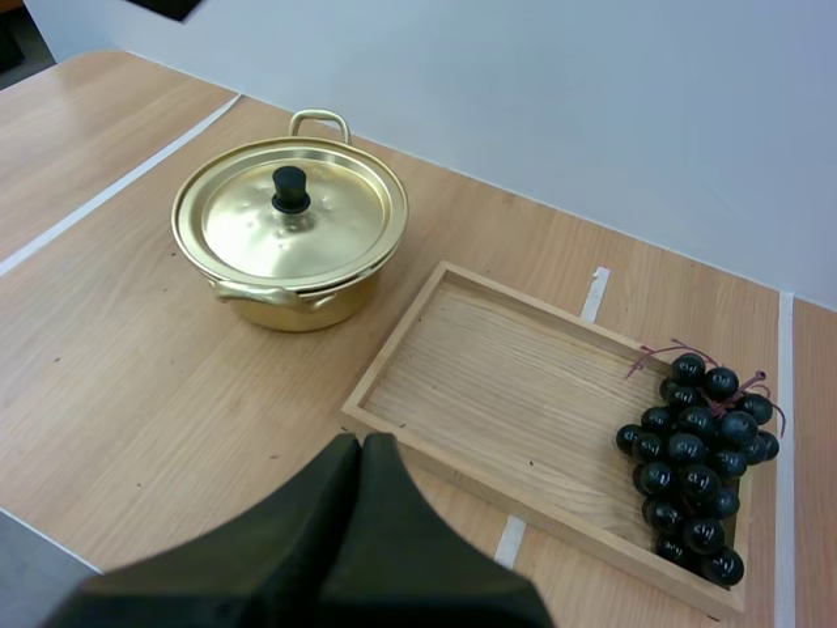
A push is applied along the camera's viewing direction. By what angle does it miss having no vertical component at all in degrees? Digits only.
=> 52
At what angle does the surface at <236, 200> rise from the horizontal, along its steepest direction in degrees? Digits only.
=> 12
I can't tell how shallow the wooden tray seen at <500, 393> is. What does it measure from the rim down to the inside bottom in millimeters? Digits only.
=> 16
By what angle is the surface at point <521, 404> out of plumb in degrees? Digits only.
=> 90
